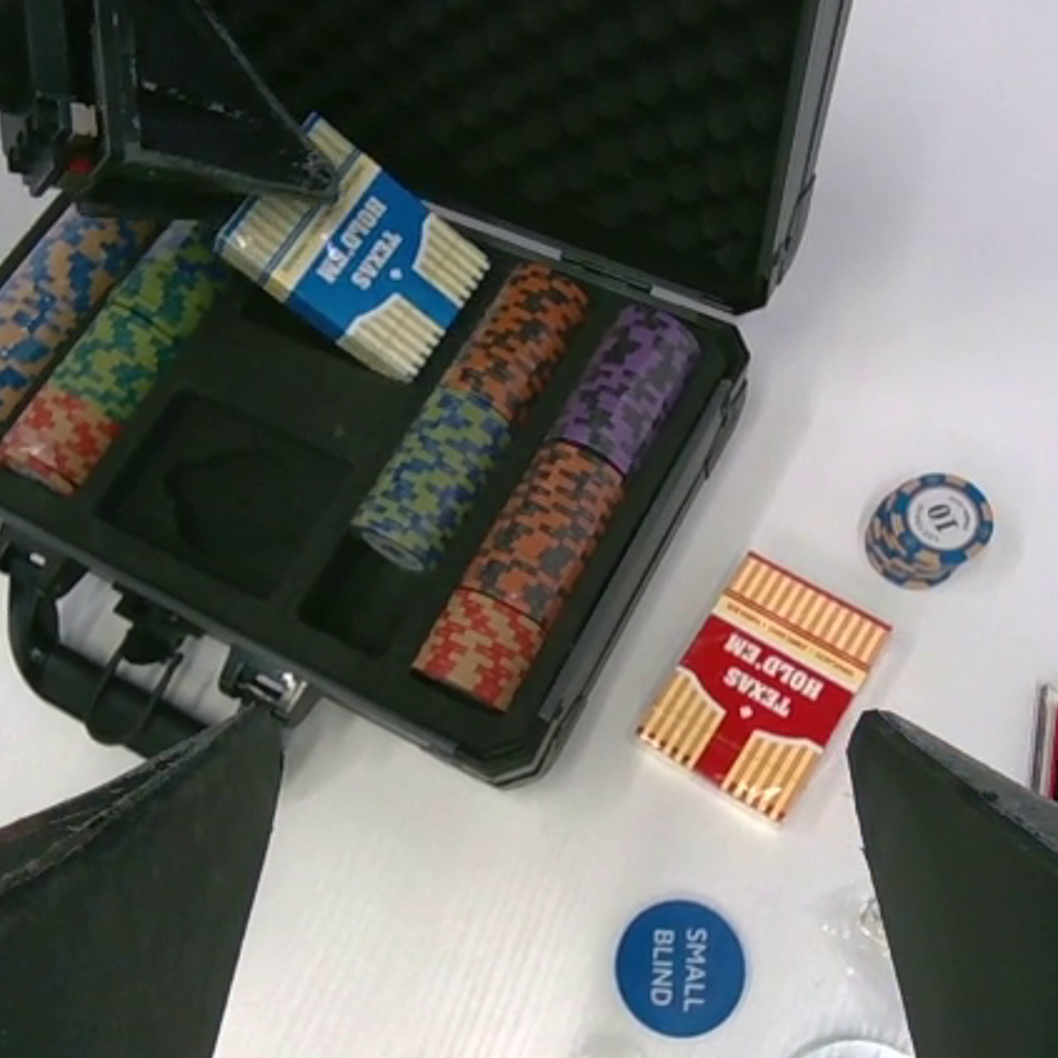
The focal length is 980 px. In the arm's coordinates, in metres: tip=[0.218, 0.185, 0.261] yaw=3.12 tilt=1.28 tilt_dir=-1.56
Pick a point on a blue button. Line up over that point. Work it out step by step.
Blue button: pixel (681, 959)
Where the gripper would land: (636, 905)
Gap right in the picture ≈ 0.017 m
Gap up in the picture ≈ -0.020 m
Picture right, in the arm's axes = (cos(yaw), sin(yaw)) = (cos(3.12), sin(3.12)) = (-1.000, 0.022)
Picture up, in the arm's axes = (-sin(yaw), cos(yaw)) = (-0.022, -1.000)
Move = gap right × picture right + gap up × picture up = 0.017 × (-1.000, 0.022) + (-0.020) × (-0.022, -1.000) = (-0.017, 0.020) m
Goal = tip + move = (0.218, 0.185) + (-0.017, 0.020) = (0.201, 0.205) m
Length of the move = √((-0.017)² + 0.020²) = 0.026 m
Already lined up (within 0.02 m)? 0.026 ≥ 0.02, so no
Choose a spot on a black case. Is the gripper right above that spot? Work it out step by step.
Black case: pixel (631, 133)
Where the gripper would land: (636, 905)
Gap right in the picture ≈ 0.009 m
Gap up in the picture ≈ 0.272 m
Picture right, in the arm's axes = (cos(yaw), sin(yaw)) = (cos(3.12), sin(3.12)) = (-1.000, 0.022)
Picture up, in the arm's axes = (-sin(yaw), cos(yaw)) = (-0.022, -1.000)
Move = gap right × picture right + gap up × picture up = 0.009 × (-1.000, 0.022) + 0.272 × (-0.022, -1.000) = (-0.015, -0.272) m
Goal = tip + move = (0.218, 0.185) + (-0.015, -0.272) = (0.203, -0.087) m
Length of the move = √((-0.015)² + (-0.272)²) = 0.272 m
Lined up (within 0.02 m)? 0.272 ≥ 0.02, so no
